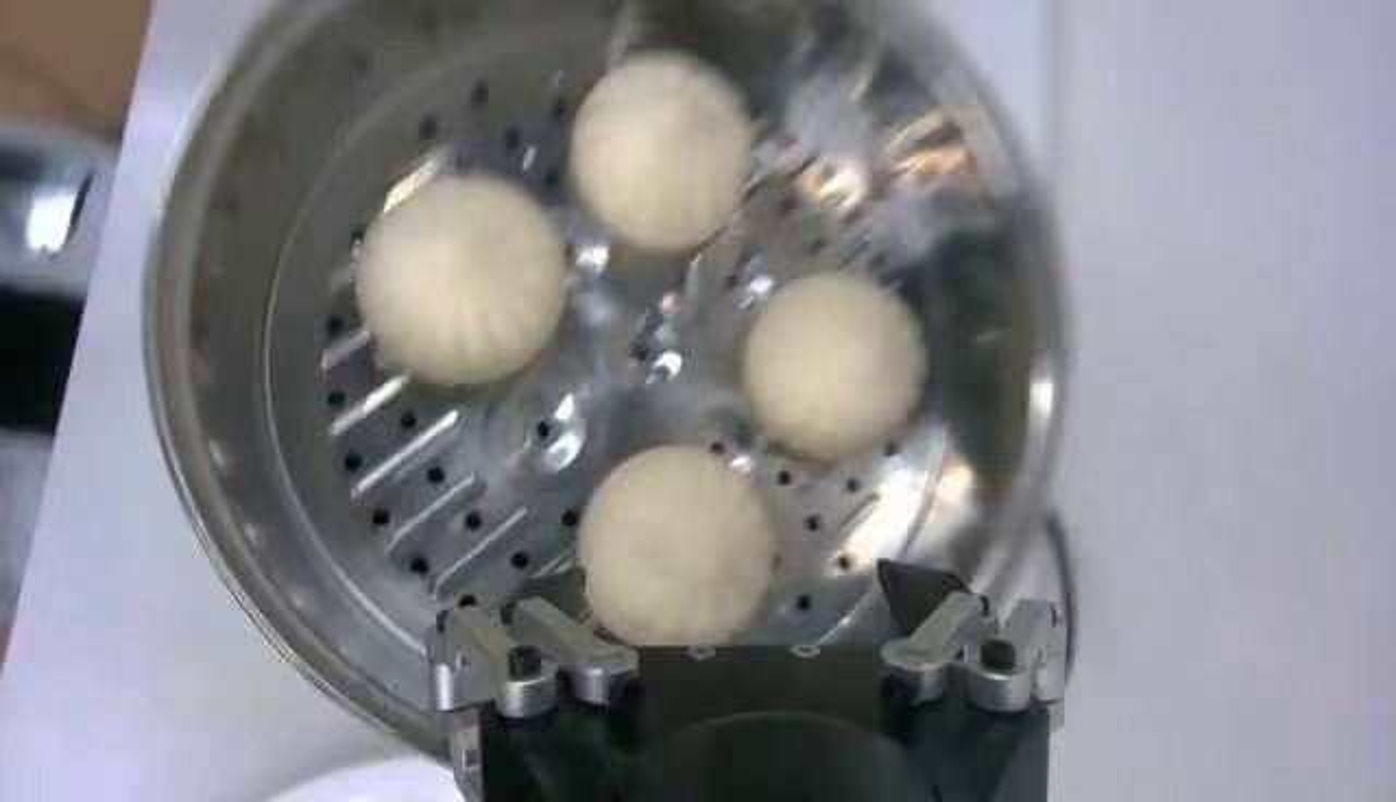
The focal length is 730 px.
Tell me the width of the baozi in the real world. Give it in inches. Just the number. 2.9
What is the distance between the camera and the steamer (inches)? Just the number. 8.0
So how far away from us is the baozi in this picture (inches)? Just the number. 9.6
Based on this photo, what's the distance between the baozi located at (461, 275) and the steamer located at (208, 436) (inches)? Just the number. 3.5
